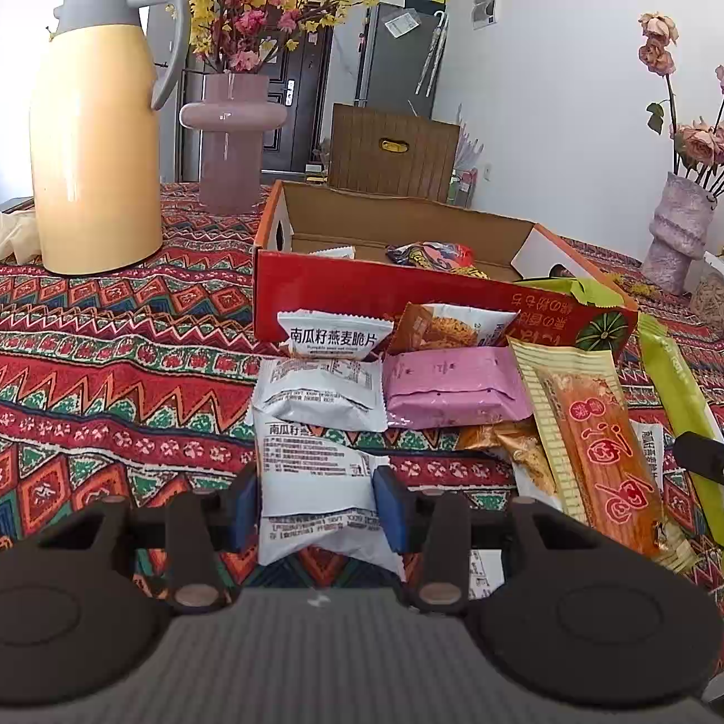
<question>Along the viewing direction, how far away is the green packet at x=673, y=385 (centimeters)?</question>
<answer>16</answer>
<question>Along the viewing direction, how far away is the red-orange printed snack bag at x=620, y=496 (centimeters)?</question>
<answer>17</answer>
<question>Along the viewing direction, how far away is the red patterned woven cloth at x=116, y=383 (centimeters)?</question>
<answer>23</answer>
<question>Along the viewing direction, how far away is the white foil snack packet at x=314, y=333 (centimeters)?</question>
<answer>23</answer>
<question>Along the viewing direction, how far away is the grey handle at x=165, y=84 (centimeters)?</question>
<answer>29</answer>
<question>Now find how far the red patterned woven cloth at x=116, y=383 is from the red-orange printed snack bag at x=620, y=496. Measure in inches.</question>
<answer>12</answer>
